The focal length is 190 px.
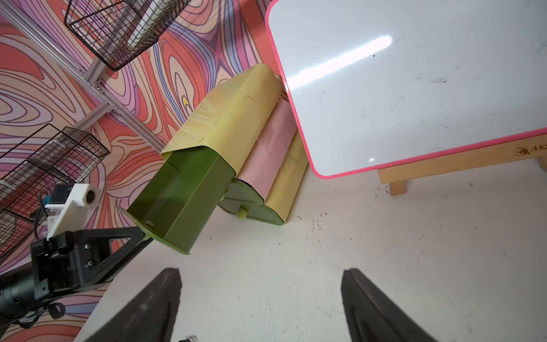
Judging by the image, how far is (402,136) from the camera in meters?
0.274

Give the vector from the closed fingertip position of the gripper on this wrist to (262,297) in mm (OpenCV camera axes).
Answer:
(-3, 151, 233)

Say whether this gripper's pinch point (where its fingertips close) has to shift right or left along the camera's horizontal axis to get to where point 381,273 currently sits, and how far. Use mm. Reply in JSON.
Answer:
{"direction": "right", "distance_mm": 159}

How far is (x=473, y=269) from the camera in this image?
21.5cm

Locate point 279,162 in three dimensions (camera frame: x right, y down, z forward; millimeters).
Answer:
(29, -14, 364)

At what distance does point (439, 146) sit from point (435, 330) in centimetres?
20.4

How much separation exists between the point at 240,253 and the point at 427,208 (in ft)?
1.114

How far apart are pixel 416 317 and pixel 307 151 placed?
0.244m

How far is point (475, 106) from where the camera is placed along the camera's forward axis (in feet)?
0.760

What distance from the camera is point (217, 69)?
0.527 meters

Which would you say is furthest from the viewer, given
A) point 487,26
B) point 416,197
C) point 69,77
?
point 69,77

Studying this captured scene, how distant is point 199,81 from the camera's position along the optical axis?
57.6 cm

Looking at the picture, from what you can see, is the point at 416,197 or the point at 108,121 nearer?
the point at 416,197

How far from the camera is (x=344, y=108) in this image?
29.5 centimetres

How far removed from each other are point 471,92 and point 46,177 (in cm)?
95.7

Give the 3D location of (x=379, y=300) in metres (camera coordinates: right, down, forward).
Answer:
(0.042, 0.044, 0.070)

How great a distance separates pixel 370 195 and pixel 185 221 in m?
0.300

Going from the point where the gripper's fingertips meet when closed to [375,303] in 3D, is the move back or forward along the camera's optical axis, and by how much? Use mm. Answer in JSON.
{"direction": "back", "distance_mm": 26}

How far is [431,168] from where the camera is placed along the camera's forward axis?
0.256 meters

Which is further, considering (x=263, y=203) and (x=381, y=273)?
(x=263, y=203)

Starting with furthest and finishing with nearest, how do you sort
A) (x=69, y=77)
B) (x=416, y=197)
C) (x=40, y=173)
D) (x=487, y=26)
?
(x=69, y=77) → (x=40, y=173) → (x=416, y=197) → (x=487, y=26)

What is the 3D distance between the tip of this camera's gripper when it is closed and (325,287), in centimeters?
23.8

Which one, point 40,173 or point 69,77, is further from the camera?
point 69,77

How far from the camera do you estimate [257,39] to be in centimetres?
43.8

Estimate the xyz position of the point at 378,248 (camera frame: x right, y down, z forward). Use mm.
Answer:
(167, 106, 278)

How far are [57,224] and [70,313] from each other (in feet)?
1.945

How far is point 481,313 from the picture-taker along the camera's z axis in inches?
7.62
